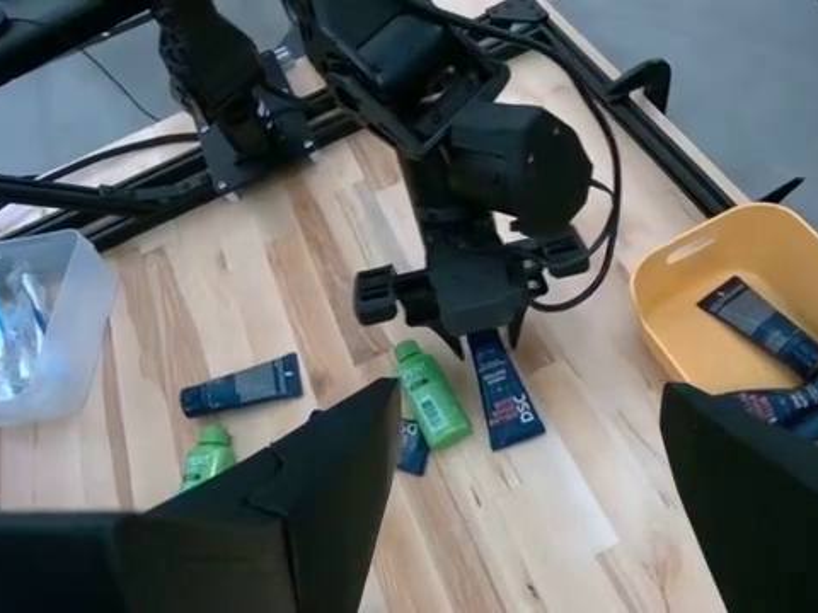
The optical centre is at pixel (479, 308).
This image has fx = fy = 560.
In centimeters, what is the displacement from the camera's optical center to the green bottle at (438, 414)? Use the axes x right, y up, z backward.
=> (-3.3, -8.5, -44.9)
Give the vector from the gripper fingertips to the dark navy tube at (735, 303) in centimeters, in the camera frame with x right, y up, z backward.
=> (20.4, 2.3, -35.5)
